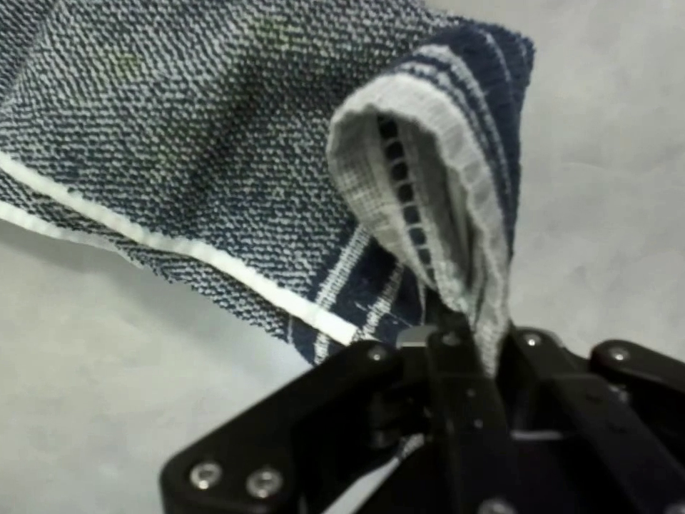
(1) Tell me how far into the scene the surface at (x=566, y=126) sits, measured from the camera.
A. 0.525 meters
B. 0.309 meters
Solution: B. 0.309 meters
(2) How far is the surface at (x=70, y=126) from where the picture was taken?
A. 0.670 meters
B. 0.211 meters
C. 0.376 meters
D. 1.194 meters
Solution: B. 0.211 meters
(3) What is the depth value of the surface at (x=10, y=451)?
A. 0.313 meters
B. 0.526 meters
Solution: A. 0.313 meters
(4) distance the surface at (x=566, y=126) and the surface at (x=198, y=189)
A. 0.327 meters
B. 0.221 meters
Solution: B. 0.221 meters
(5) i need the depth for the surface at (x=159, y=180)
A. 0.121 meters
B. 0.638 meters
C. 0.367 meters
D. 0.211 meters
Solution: D. 0.211 meters
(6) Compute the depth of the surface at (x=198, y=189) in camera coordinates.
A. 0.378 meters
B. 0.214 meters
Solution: B. 0.214 meters
